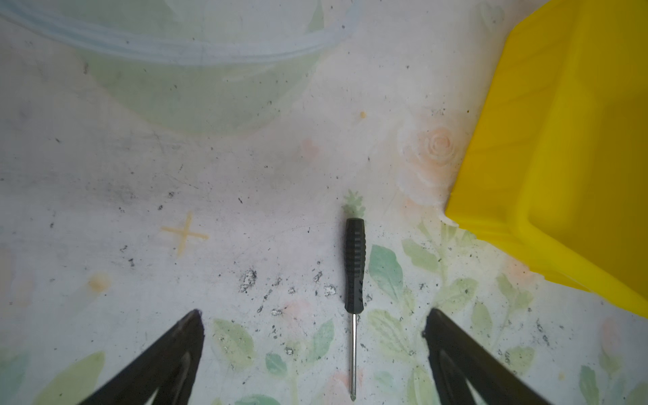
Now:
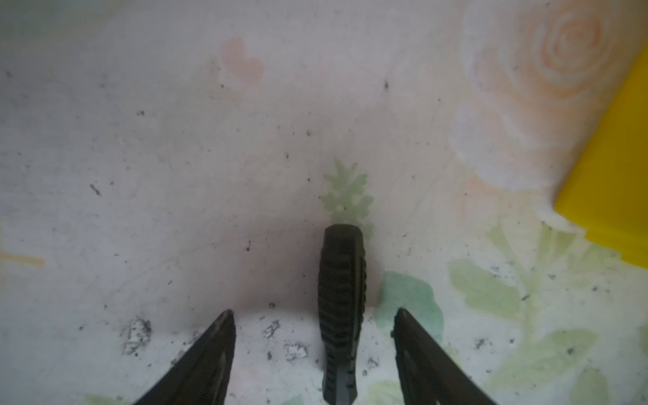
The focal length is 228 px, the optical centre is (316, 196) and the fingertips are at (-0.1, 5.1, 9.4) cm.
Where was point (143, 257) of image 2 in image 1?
[257, 235]
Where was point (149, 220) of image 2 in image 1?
[263, 216]
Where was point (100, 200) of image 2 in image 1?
[241, 205]
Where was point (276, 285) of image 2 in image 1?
[321, 251]
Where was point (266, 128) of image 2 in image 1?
[319, 175]
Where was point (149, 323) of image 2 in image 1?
[256, 272]
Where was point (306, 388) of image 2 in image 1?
[335, 314]
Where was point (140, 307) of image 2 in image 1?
[252, 263]
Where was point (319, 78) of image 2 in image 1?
[341, 155]
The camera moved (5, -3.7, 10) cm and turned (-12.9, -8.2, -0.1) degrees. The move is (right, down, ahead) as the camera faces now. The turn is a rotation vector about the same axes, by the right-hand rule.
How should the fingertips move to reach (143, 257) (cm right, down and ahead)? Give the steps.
Same point in image 1: (257, 235)
Lens distortion: small
Corrected for the turn = (257, 235) rotated by (12.9, 8.2, 0.1) degrees = (291, 183)
Shift in x = 291 - 143 = 148 px
Pixels from centre = 291 - 316 = -25 px
Depth = (focal length · move right - pixels from centre · move ahead) / shift = (228 · 5 - (-25) · 10) / 148 = (1140 - (-250)) / 148 = 1390 / 148 = 9.4 cm
Right of the camera = (x - centre x) · depth / focal length = (143 - 316) · 9.4 / 228 = -7.1 cm
Down from the camera = (y - centre y) · depth / focal length = (257 - 196) · 9.4 / 228 = 2.5 cm
Offset = (right, down, depth) - fingertips = (-7.1, 2.5, 9.4) - (-0.1, 5.1, 9.4) = (-7.0, -2.6, 0.0) cm
Would closing now pinch that exact spot? no
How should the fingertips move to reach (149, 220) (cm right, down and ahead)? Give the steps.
Same point in image 1: (263, 216)
Lens distortion: small
Corrected for the turn = (263, 216) rotated by (12.9, 8.2, 0.1) degrees = (296, 164)
Shift in x = 296 - 149 = 147 px
Pixels from centre = 296 - 316 = -20 px
Depth = (focal length · move right - pixels from centre · move ahead) / shift = (228 · 5 - (-20) · 10) / 147 = (1140 - (-200)) / 147 = 1340 / 147 = 9.1 cm
Right of the camera = (x - centre x) · depth / focal length = (149 - 316) · 9.1 / 228 = -6.7 cm
Down from the camera = (y - centre y) · depth / focal length = (220 - 196) · 9.1 / 228 = 1.0 cm
Offset = (right, down, depth) - fingertips = (-6.7, 1.0, 9.1) - (-0.1, 5.1, 9.4) = (-6.6, -4.1, -0.3) cm
Would closing now pinch that exact spot? no
